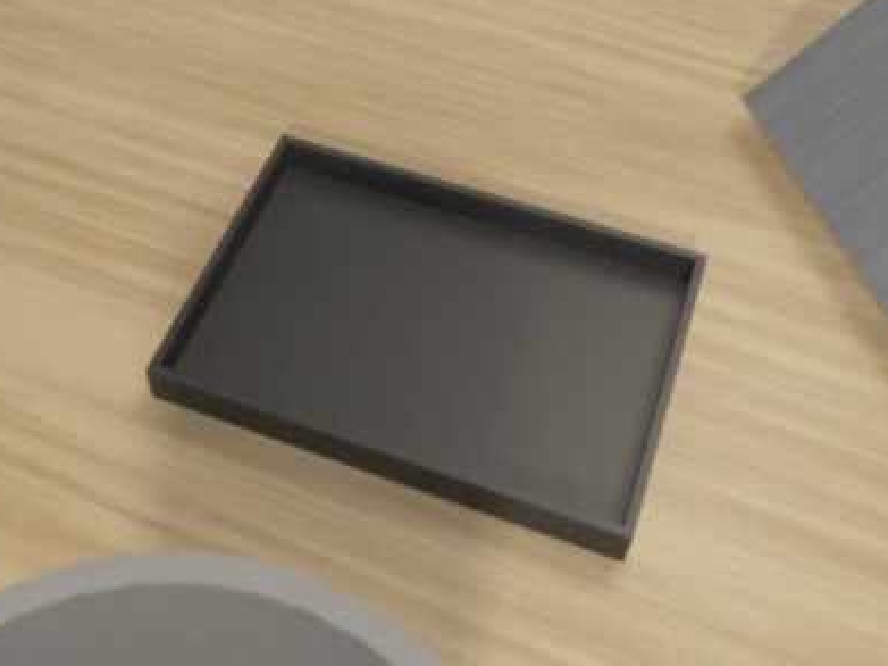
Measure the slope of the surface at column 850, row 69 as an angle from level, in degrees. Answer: 45 deg.
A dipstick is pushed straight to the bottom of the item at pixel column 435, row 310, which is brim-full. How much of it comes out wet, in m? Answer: 0.008 m.
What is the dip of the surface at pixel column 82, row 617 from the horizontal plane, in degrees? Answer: 85 deg.
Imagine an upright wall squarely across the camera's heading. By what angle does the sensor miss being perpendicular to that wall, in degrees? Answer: 34 deg.
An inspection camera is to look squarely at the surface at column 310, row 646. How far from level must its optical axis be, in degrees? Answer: 5 deg.
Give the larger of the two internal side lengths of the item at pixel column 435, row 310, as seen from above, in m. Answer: 0.092 m.
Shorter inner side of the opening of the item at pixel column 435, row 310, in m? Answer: 0.064 m.
